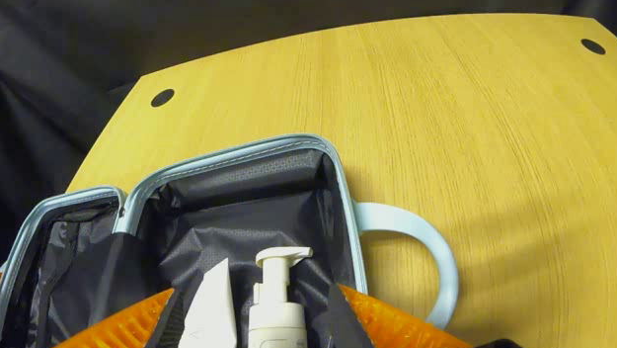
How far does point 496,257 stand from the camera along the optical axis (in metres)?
0.262

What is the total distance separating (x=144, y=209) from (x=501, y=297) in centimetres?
37.3

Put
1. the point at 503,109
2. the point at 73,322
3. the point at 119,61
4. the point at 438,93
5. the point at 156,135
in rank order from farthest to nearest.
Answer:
the point at 119,61 → the point at 156,135 → the point at 438,93 → the point at 503,109 → the point at 73,322

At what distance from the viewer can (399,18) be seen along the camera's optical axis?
0.589 m

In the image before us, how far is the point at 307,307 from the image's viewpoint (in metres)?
0.256

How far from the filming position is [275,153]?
12.29 inches

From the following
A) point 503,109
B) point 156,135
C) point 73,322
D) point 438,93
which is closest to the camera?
point 73,322

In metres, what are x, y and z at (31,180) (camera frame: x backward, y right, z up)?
(-0.665, -0.801, -0.028)

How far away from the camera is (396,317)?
11.5 centimetres

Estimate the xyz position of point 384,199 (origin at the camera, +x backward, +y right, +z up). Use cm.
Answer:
(-33.8, 8.3, -3.1)

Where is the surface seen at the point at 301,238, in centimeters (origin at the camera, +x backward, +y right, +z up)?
(-30.1, -0.5, -7.1)

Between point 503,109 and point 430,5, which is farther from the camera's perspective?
point 430,5

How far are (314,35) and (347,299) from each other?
0.638 m

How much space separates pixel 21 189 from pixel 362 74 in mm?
946

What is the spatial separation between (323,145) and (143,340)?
0.794ft

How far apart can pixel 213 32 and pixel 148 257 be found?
0.576 meters

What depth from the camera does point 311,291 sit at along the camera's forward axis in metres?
0.265

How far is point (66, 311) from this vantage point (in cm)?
23.3

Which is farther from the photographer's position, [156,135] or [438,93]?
[156,135]

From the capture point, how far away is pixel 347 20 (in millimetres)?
603

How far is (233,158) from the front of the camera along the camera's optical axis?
1.029 feet

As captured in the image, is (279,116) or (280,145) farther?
(279,116)

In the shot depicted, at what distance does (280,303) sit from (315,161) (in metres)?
0.153
